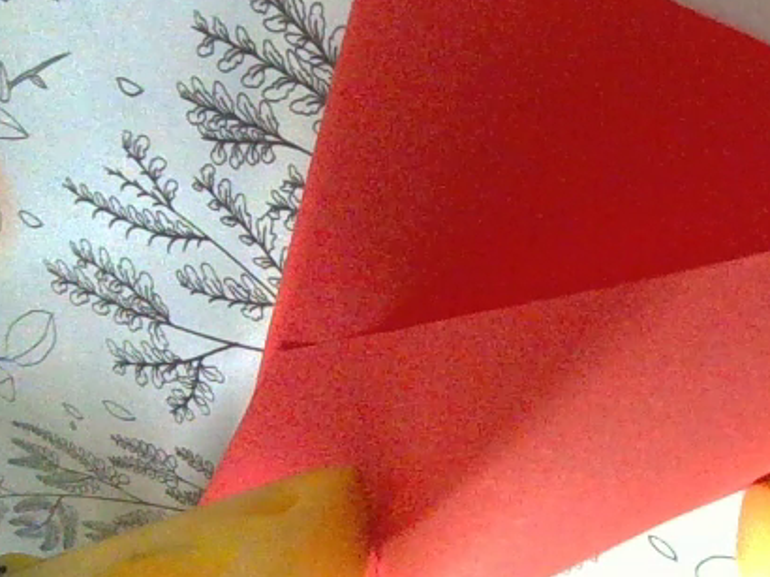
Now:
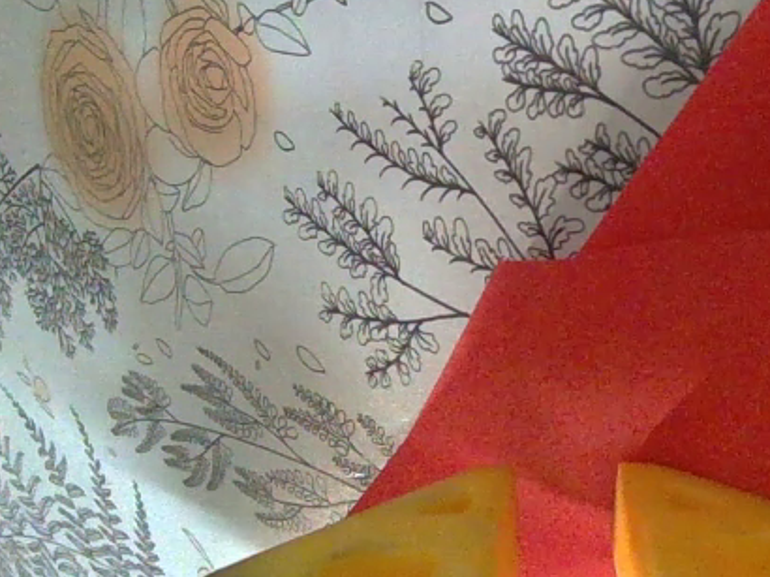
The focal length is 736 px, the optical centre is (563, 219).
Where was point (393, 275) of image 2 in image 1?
[165, 322]
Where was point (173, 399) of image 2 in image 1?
[5, 475]
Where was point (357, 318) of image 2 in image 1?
[147, 365]
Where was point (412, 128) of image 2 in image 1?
[140, 191]
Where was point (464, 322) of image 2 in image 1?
[236, 351]
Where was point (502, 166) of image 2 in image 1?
[224, 212]
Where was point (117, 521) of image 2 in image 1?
out of view
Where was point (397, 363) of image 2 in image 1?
[193, 398]
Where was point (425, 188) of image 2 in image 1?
[168, 242]
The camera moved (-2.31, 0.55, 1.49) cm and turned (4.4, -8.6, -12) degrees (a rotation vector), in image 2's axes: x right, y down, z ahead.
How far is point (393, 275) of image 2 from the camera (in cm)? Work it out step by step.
Same point in image 1: (165, 322)
Lens distortion: small
Corrected for the turn = (165, 322) rotated by (-4.4, 8.6, 12) degrees = (277, 302)
Shift in x = 277 - 393 = -116 px
Pixels from centre = 277 - 563 = -286 px
Depth = (focal length * move right - pixels from centre * move ahead) / shift = (736 * (-2.31) - (-286) * 1.49) / (-116) = (-1700.16 - (-426.14)) / (-116) = -1274.02 / (-116) = 11.0 cm
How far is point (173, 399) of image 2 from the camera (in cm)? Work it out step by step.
Same point in image 1: (5, 475)
Lens distortion: too large to triangulate
Estimated depth ≈ 15.3 cm
